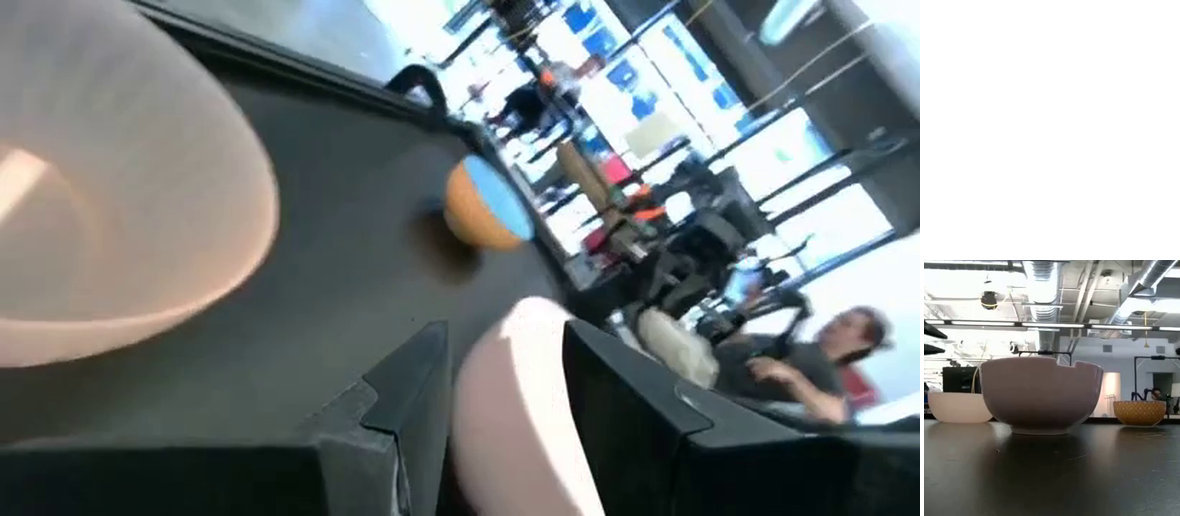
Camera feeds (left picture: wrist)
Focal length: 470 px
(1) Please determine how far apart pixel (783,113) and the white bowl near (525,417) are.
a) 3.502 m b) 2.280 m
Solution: a
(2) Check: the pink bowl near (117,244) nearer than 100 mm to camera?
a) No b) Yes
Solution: a
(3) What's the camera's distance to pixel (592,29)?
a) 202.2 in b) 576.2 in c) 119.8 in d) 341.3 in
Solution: c
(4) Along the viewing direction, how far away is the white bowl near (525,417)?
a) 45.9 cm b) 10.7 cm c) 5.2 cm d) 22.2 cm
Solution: d
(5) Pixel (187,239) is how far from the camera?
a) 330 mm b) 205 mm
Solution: b
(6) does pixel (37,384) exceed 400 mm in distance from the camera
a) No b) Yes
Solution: a
